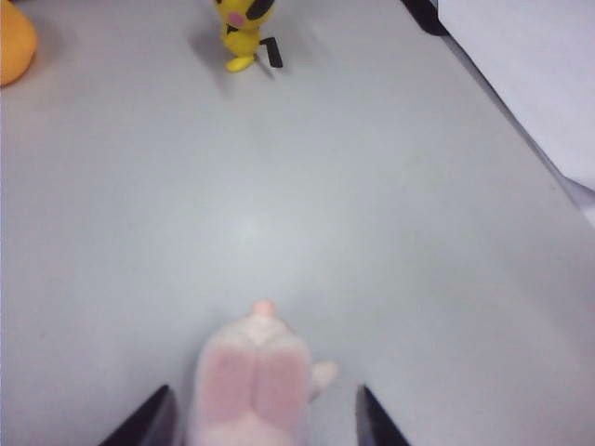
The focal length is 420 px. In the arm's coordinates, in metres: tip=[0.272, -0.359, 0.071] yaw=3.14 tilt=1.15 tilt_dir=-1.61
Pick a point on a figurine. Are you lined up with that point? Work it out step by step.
Figurine: pixel (238, 413)
Going straight down, the gripper lands at: (264, 393)
Offset right in the picture ≈ -0.005 m
Offset up in the picture ≈ -0.007 m
Picture right, in the arm's axes = (cos(yaw), sin(yaw)) = (cos(3.14), sin(3.14)) = (-1.000, 0.002)
Picture up, in the arm's axes = (-sin(yaw), cos(yaw)) = (-0.002, -1.000)
Move = offset right · picture right + offset up · picture up = -0.005 · (-1.000, 0.002) + (-0.007) · (-0.002, -1.000) = (0.005, 0.007) m
Goal = tip + move = (0.272, -0.359) + (0.005, 0.007) = (0.277, -0.352) m
Distance to move = √(0.005² + 0.007²) = 0.009 m
Lined up (within 0.02 m)? 0.009 < 0.02, so yes
